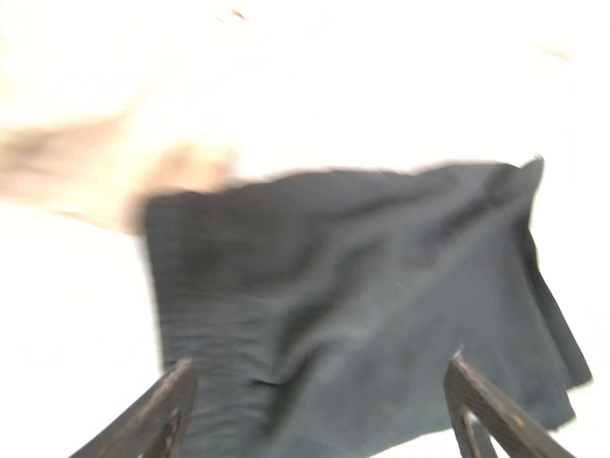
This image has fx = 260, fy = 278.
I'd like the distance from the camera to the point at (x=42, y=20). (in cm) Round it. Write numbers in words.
Twenty-two centimetres
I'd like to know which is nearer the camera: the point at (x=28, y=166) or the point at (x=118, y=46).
The point at (x=28, y=166)
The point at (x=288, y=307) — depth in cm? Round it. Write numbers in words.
Twenty centimetres
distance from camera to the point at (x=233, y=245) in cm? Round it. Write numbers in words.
Twenty centimetres
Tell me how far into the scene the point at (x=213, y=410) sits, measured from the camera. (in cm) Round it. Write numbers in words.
Seventeen centimetres
